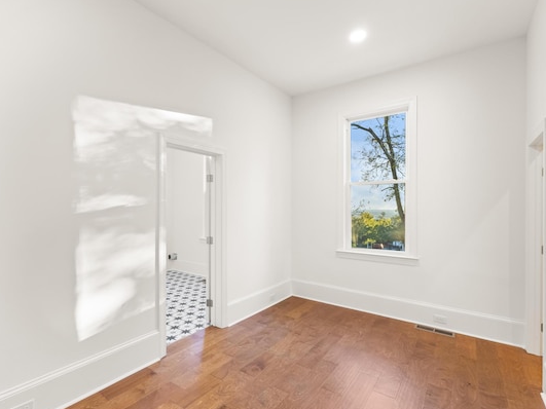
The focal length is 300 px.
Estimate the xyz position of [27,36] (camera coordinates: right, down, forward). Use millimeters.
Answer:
(-1664, -1137, 1896)

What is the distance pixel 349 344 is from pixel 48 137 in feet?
10.9

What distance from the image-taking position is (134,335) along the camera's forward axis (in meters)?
2.52

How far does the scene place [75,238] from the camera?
2130 millimetres

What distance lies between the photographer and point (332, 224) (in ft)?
14.6

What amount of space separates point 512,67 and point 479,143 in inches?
32.4

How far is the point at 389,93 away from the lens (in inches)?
160

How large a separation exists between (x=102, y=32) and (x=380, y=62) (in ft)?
10.2

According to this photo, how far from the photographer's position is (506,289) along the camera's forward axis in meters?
3.35

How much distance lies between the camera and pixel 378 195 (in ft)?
14.0

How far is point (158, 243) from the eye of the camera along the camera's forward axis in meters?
2.75

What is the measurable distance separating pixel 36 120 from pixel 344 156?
3652 millimetres

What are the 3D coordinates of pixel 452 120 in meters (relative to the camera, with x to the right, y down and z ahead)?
(2.10, -0.98, 3.66)

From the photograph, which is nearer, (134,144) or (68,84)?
(68,84)

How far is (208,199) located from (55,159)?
5.80 feet

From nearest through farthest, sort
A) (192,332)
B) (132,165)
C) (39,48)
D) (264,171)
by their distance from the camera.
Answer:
(39,48)
(132,165)
(192,332)
(264,171)

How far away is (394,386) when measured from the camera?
2.46 metres

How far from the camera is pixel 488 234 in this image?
11.3 ft

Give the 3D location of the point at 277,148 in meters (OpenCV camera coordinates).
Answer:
(0.05, -0.85, 4.53)

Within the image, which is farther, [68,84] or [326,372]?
[326,372]

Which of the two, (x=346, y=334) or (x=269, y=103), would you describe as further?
(x=269, y=103)

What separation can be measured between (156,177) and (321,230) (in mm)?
2674

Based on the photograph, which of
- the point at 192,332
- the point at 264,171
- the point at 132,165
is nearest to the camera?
the point at 132,165
